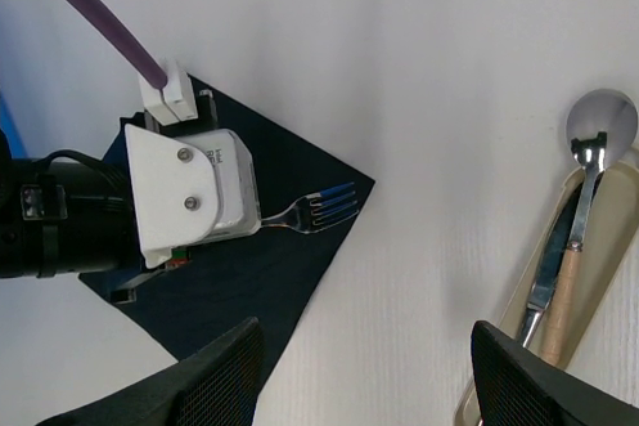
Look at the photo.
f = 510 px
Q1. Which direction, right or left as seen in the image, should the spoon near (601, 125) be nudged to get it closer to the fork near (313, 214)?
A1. left

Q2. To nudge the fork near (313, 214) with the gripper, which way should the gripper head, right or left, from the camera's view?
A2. left

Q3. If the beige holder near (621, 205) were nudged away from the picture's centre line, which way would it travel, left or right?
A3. right

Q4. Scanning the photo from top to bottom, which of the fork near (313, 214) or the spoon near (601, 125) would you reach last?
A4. the fork

